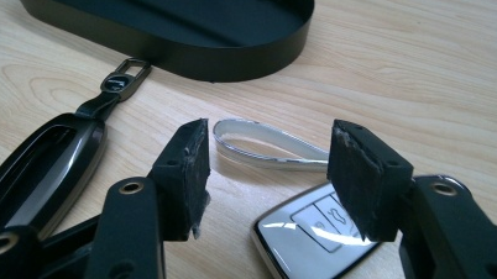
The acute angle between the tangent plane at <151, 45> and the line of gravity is 0°.
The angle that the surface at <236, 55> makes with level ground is 87°.
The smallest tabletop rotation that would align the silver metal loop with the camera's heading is 81°.
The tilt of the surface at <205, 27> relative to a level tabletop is 0°.
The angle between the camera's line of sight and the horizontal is 53°.
